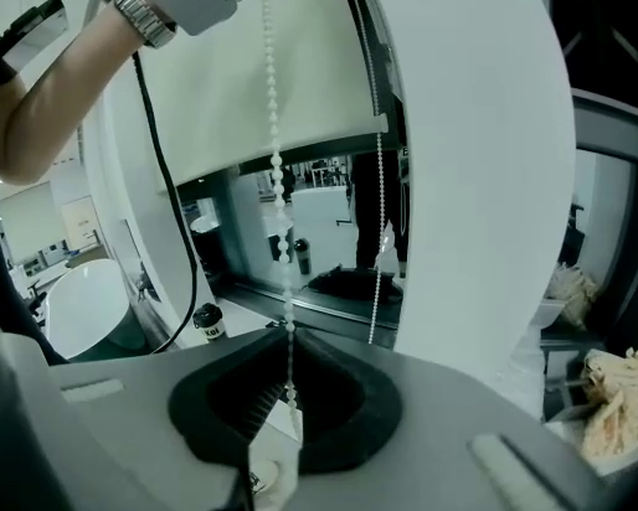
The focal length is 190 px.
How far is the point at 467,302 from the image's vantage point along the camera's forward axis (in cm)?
9.7

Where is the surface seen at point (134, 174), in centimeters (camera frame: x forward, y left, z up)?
(40.6, 59.9, 25.7)

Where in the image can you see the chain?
[273,130]

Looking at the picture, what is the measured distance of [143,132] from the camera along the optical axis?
0.388m

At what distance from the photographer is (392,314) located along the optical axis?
1.928ft

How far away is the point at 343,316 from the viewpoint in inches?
24.04

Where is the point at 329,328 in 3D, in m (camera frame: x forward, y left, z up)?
(0.569, -0.035, -0.225)

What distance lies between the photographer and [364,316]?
1.959 ft

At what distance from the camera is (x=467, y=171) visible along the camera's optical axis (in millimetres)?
74

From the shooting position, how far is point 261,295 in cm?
79.2

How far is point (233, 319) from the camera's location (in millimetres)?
702

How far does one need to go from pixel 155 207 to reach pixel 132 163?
0.576 feet

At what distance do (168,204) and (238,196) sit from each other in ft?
1.133

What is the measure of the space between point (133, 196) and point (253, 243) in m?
0.596

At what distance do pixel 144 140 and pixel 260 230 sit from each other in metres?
0.671
